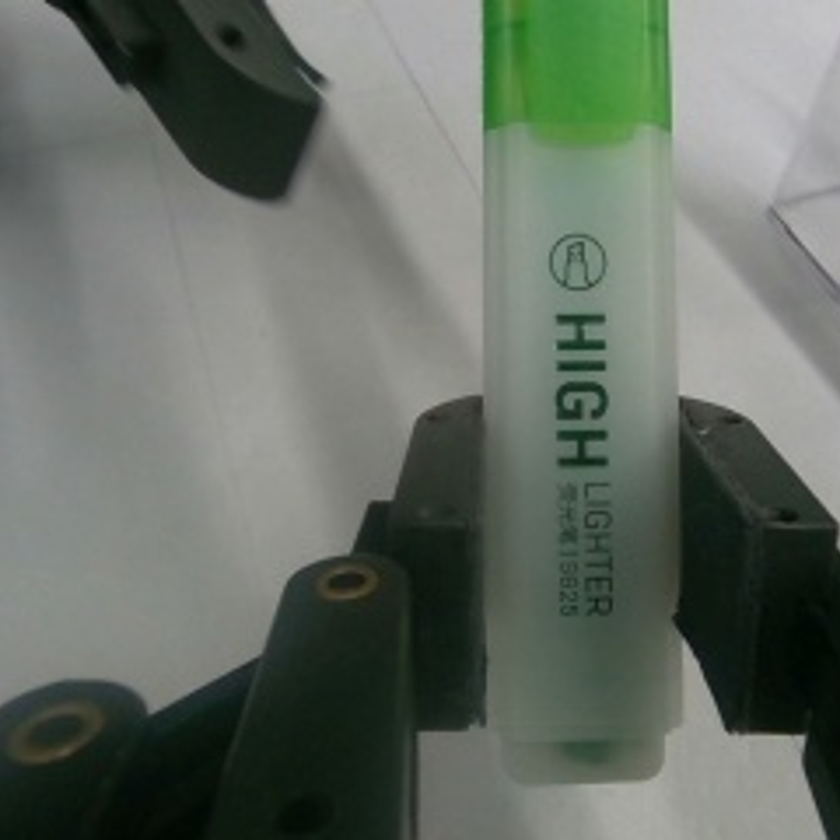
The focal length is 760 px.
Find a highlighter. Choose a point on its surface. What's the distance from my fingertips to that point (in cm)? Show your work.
Where the fingertips would meet: at (569, 463), depth ≈ 11.2 cm
Highlighter: at (579, 523), depth ≈ 8.3 cm
Forward = object depth − fingertip depth = 8.3 − 11.2 = -2.9 cm
Right of the fingertips ≈ -0.1 cm
Down from the fingertips ≈ 0.5 cm
Distance = √(forward² + right² + down²) = √((-2.9)² + (-0.1)² + 0.5²) = 2.9 cm
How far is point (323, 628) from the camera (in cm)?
6.3
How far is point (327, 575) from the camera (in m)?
0.07
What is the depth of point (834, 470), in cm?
19.2
